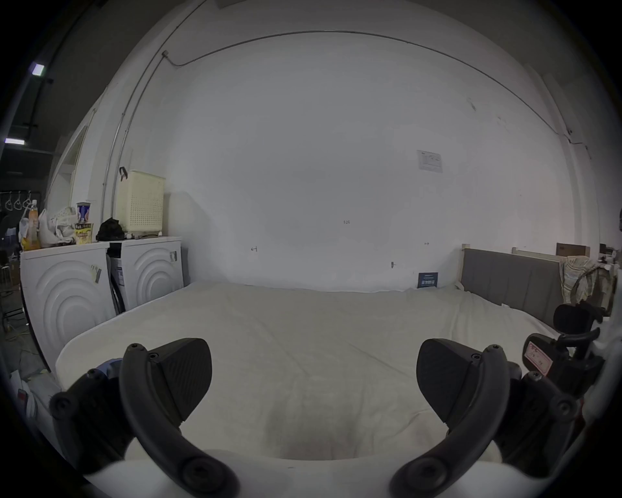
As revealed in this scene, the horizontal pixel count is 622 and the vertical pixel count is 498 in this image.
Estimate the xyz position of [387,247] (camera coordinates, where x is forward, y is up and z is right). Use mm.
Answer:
(1213, 13, 527)

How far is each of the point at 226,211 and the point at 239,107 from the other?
37.01 inches

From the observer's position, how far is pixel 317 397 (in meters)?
0.34

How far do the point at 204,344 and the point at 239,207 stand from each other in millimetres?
1333

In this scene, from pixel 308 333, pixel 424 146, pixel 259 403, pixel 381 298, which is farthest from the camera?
pixel 424 146

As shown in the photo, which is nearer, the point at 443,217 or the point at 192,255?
the point at 443,217

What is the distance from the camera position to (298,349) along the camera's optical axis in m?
0.54

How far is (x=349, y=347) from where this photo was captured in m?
0.55

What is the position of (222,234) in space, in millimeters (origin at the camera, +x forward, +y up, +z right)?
(1298, 117, -675)

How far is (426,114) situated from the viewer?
42.96 inches

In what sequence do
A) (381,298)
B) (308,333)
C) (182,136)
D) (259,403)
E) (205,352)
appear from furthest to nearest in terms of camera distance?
(182,136) → (381,298) → (308,333) → (259,403) → (205,352)

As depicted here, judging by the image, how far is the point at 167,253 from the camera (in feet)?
3.44

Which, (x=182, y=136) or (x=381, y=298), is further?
(x=182, y=136)

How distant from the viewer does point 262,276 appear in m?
1.29

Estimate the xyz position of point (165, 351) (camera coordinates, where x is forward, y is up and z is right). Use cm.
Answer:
(5.1, -4.1, -5.9)

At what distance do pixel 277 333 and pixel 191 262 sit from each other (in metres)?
1.16

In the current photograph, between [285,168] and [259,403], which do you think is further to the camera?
[285,168]

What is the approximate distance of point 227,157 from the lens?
1249 millimetres

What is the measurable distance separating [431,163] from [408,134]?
0.942 feet

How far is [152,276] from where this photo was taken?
0.89m

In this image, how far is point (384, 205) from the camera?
1.19m

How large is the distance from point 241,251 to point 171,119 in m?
1.71

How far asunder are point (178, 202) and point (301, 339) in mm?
1522
